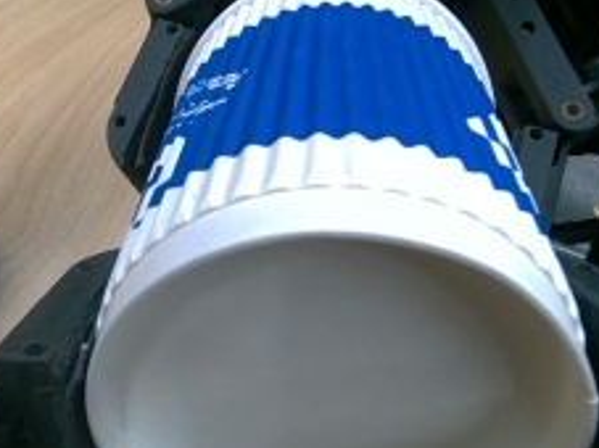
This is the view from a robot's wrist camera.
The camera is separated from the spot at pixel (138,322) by 0.06 meters.
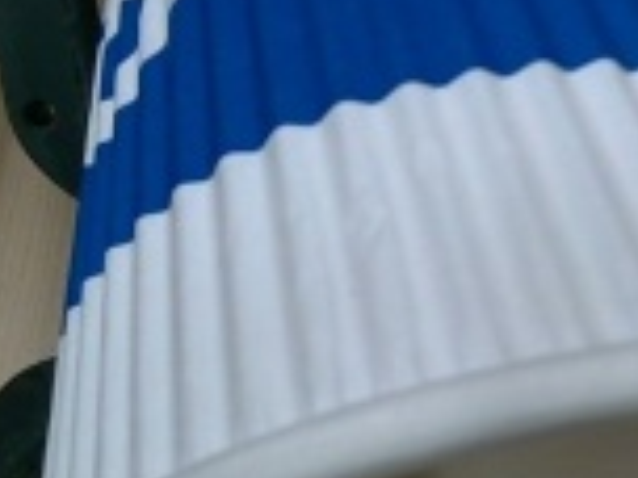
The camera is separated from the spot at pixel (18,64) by 0.10 meters.
